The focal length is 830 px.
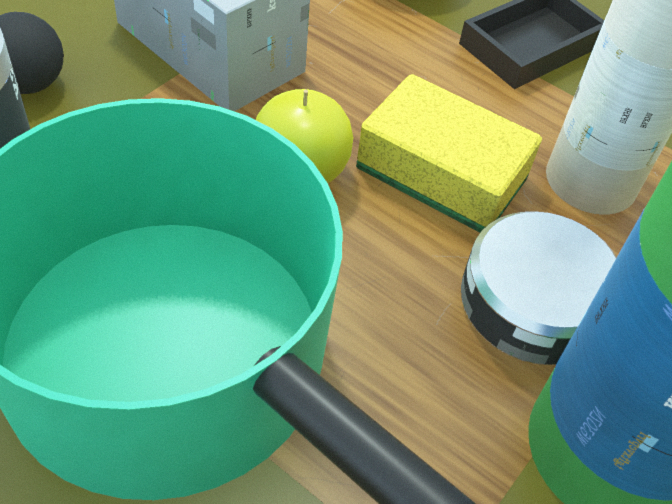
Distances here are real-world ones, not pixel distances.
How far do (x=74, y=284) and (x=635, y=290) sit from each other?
29.1cm

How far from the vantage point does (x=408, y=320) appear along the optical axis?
0.456 m

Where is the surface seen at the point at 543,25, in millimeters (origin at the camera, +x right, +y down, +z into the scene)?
(158, -172, 629)

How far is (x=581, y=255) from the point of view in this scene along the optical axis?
17.67 inches

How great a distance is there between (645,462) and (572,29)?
390 millimetres

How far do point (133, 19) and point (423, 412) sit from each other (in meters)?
0.339

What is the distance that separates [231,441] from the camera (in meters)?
0.357

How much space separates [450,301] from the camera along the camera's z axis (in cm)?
46.6

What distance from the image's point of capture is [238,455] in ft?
1.223

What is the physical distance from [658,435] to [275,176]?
0.707 ft

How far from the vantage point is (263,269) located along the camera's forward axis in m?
0.465

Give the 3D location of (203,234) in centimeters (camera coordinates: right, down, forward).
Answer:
(-7.6, -1.0, 47.7)

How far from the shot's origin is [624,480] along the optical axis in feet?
1.166

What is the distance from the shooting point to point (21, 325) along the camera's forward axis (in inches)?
16.95

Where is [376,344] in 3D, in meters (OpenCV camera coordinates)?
(0.022, 0.050, 0.445)

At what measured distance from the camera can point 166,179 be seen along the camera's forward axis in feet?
1.478

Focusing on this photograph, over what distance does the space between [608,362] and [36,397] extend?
220 millimetres

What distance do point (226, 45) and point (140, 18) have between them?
0.098 metres
